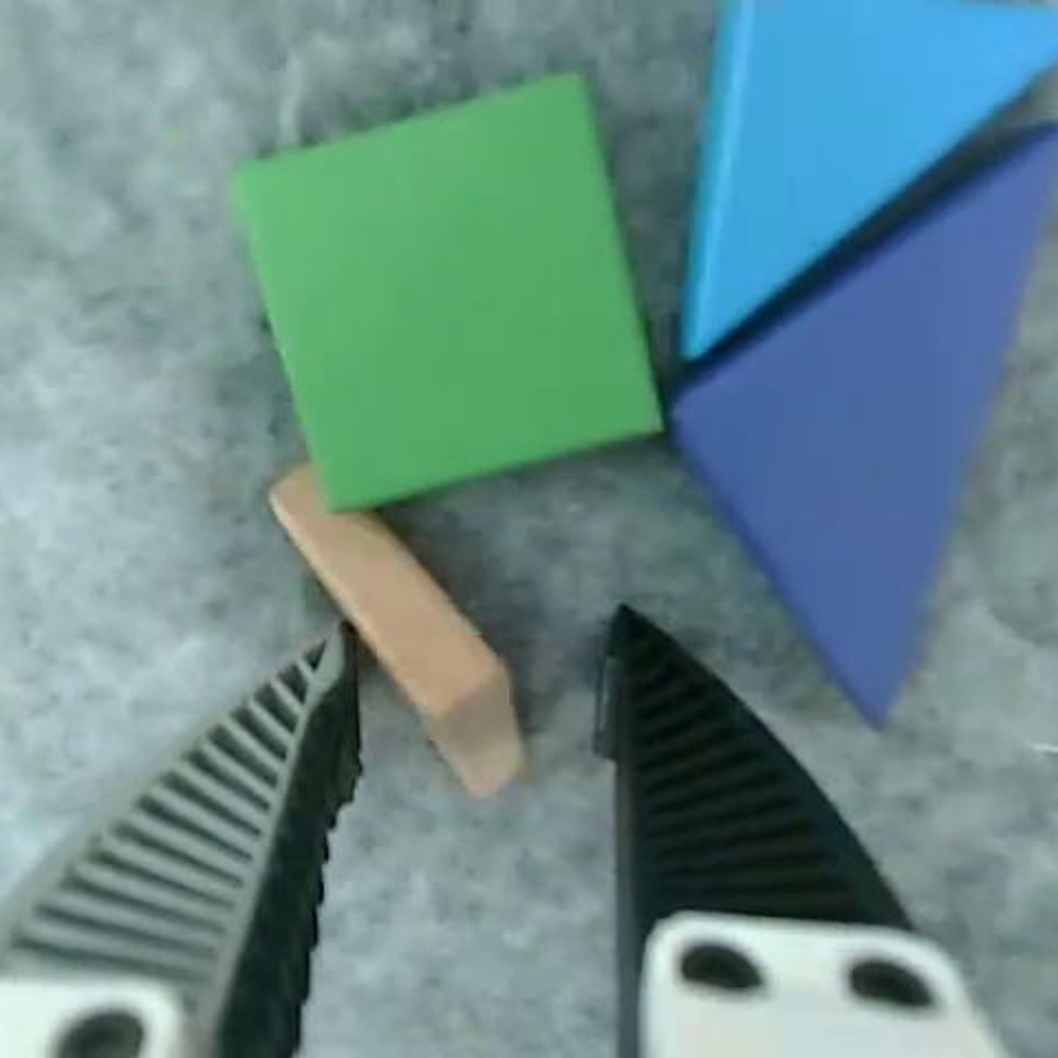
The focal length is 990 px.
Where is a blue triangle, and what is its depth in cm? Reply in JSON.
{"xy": [829, 430], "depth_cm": 10.4}
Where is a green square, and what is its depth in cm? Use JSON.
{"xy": [437, 254], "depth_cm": 9.6}
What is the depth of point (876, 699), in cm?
11.4
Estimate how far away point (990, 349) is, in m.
0.10
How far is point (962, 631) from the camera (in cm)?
12.2
